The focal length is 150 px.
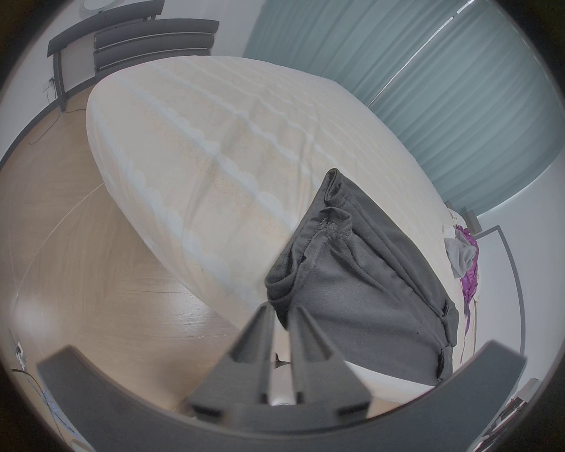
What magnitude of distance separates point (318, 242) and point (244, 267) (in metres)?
0.075

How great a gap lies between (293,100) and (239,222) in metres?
0.325

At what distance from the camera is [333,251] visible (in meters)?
0.154

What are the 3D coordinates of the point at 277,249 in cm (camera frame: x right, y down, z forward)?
(-0.3, 2.0, 13.1)

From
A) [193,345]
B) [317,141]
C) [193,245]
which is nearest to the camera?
[193,245]

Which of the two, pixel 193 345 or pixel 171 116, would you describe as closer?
pixel 171 116

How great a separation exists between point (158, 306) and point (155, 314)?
0.087 ft

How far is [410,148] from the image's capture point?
1.095 m

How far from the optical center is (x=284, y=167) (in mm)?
173

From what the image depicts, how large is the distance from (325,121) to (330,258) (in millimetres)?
312

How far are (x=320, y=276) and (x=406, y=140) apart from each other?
171.8cm

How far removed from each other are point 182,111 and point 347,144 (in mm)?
311

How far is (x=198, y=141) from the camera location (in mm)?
137

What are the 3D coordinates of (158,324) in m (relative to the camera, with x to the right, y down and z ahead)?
(-0.374, 0.300, 0.334)

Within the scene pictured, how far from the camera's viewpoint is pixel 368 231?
0.578 feet

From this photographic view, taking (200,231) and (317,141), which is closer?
(200,231)

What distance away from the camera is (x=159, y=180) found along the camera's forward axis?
0.366ft

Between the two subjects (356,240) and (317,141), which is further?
(317,141)

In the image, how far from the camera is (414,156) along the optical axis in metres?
1.117

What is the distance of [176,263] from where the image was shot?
0.128 metres

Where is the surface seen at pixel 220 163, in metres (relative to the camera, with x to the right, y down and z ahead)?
(-0.060, -0.061, 0.139)

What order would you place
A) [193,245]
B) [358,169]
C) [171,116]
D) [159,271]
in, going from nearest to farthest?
[193,245], [171,116], [358,169], [159,271]

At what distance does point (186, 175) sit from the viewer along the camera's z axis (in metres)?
0.120
